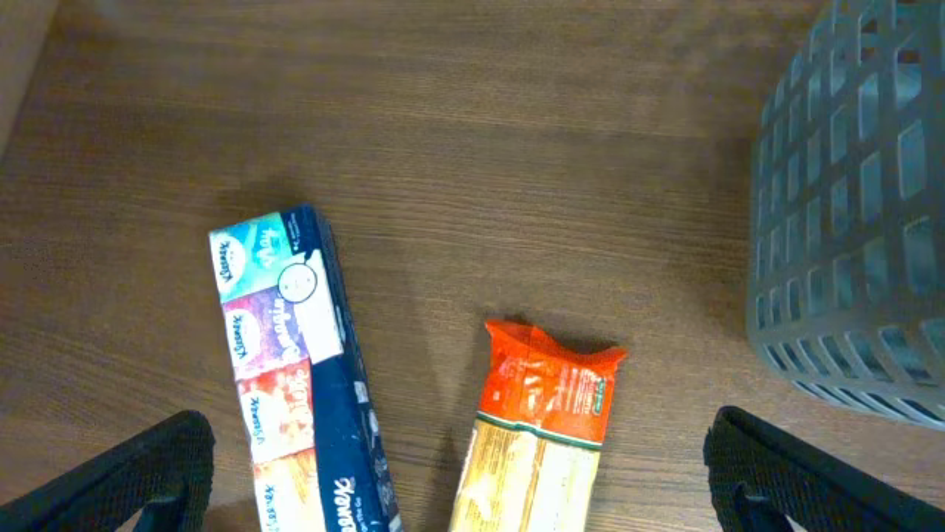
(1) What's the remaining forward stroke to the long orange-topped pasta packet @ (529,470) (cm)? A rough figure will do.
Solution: 14 cm.
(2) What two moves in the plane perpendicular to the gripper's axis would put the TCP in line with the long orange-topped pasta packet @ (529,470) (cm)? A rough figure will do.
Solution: 4 cm right, 17 cm down.
